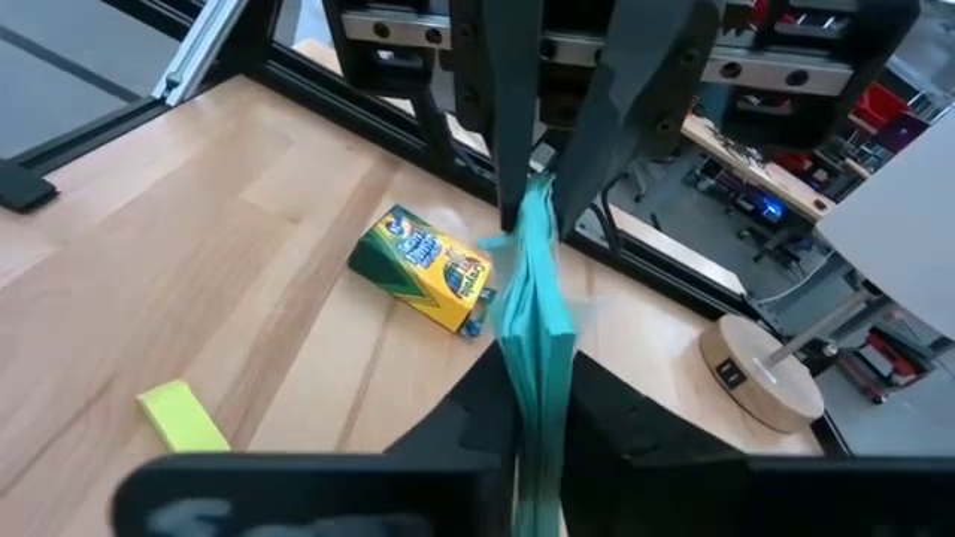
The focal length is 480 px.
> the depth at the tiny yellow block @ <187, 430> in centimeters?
22.6 cm
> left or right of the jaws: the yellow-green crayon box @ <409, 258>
left
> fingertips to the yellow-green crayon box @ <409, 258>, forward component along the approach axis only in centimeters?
24.4 cm
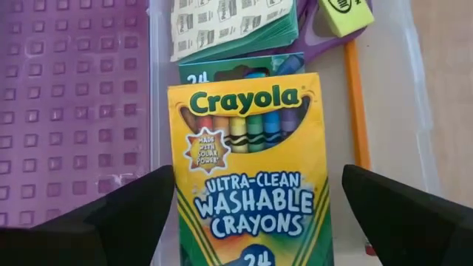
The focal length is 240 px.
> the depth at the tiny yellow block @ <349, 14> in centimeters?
12.3 cm
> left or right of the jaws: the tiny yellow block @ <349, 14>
right
